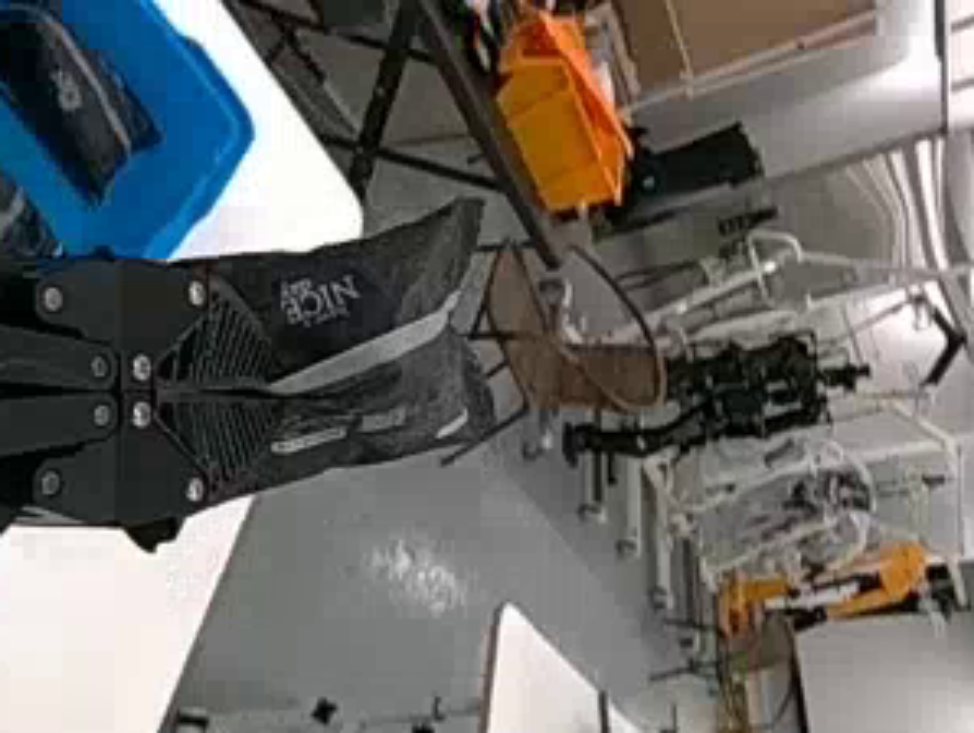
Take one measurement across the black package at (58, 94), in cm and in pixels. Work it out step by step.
Actual size ≈ 6.0 cm
Opposite edges: (26, 120), (102, 59)
Apparent size = sqrt((102 - 26)^2 + (120 - 59)^2) = 97 px
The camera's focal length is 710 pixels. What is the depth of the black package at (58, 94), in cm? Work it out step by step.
Depth = focal length * actual size / apparent size = 710 * 6.0 / 97 = 43.9 cm
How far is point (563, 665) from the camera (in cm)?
121.1
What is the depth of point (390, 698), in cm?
190.8
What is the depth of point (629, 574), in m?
4.00
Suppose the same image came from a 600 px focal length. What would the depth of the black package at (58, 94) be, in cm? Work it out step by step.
Depth = focal length * actual size / apparent size = 600 * 6.0 / 97 = 37.1 cm
